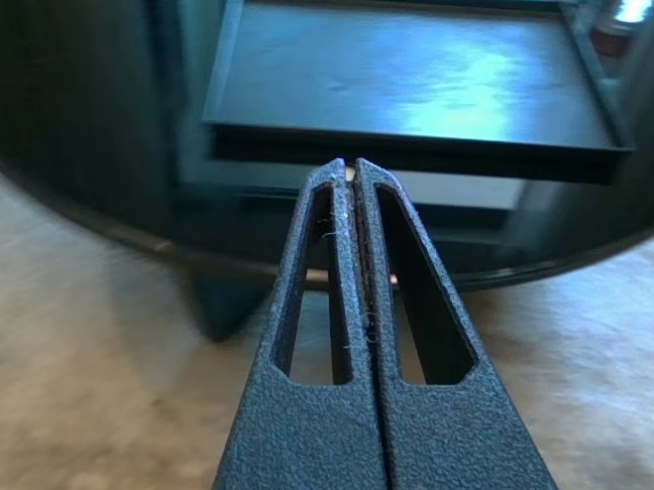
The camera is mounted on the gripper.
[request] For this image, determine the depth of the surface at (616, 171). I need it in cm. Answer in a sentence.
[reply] I'd say 56.1 cm.
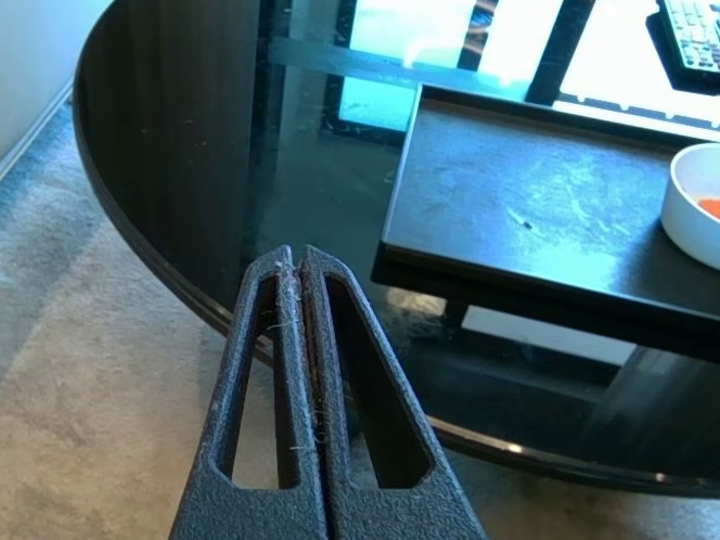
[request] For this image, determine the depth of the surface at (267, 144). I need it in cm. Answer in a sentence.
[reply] I'd say 63.8 cm.
